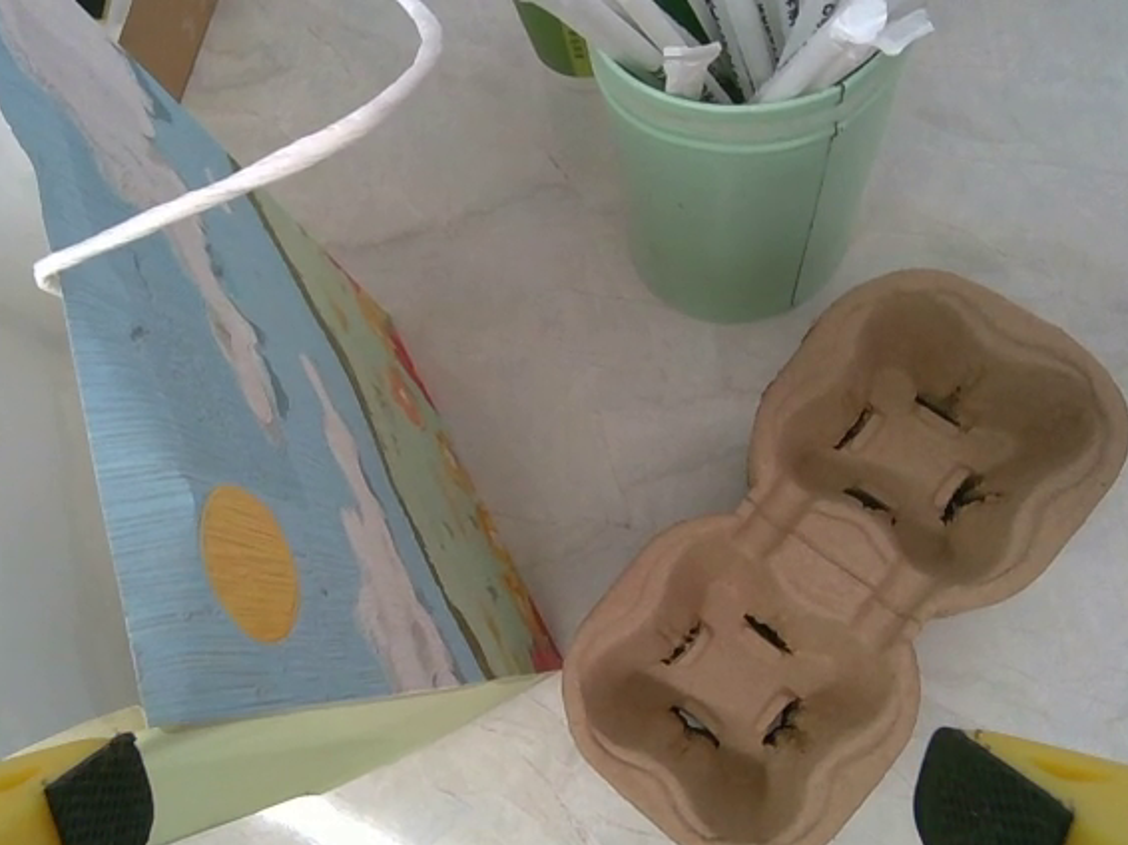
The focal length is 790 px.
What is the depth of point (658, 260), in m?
0.35
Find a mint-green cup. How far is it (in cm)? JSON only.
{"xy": [748, 190], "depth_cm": 26.9}
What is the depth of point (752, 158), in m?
0.25
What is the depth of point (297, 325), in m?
0.24
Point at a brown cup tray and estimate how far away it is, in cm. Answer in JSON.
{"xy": [840, 598], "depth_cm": 25.8}
